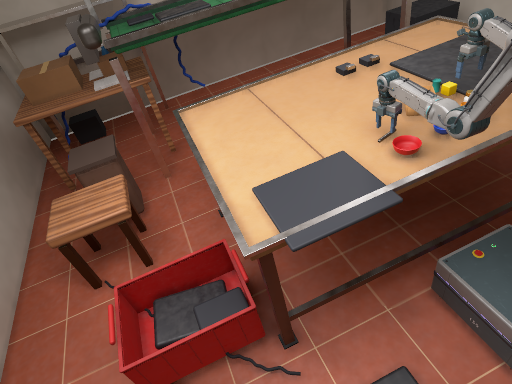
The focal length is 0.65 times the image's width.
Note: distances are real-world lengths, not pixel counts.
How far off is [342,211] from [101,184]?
5.486 ft

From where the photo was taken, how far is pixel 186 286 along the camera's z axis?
1.961 m

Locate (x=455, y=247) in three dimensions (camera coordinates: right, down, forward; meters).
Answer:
(1.135, 0.316, 1.904)

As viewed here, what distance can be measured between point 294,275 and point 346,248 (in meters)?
0.365

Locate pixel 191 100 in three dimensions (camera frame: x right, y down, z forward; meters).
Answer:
(-0.806, -1.144, 4.185)

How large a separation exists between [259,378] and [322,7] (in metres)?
4.517

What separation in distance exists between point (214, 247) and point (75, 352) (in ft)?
3.210

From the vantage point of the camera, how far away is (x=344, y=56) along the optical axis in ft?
7.421

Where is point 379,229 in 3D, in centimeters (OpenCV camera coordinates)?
(77.7, 23.6, 210.6)

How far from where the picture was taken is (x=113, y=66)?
7.699 feet

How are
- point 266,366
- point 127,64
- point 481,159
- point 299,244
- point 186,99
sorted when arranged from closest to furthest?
point 299,244 → point 266,366 → point 481,159 → point 127,64 → point 186,99

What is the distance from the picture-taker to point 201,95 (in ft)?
13.913

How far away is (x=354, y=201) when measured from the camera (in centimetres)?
120.3

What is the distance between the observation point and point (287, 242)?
44.37 inches

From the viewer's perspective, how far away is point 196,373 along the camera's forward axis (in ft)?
5.447

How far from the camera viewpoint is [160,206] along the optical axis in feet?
8.899

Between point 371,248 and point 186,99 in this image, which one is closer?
point 371,248

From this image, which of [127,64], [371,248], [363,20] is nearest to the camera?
[371,248]

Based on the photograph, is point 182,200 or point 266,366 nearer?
point 266,366

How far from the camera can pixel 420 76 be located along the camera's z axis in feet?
5.976

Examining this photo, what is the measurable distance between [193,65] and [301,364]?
376.6 cm

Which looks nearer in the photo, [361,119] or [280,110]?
[361,119]

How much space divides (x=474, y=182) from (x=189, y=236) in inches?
78.06
